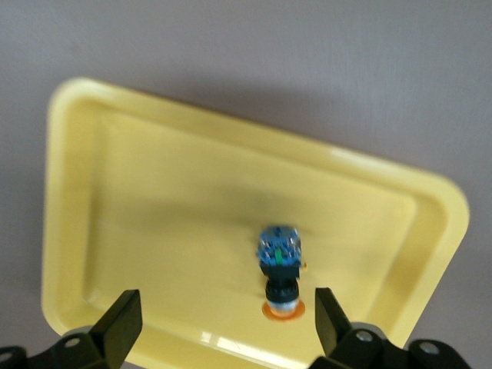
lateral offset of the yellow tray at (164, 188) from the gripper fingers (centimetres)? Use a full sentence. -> To be in line with the yellow tray at (164, 188), the fingertips should slide 6.4cm to the left.
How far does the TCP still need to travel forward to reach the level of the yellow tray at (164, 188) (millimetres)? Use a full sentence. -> Moving straight along its axis, the tool tip reaches the level of the yellow tray at (164, 188) after 115mm.
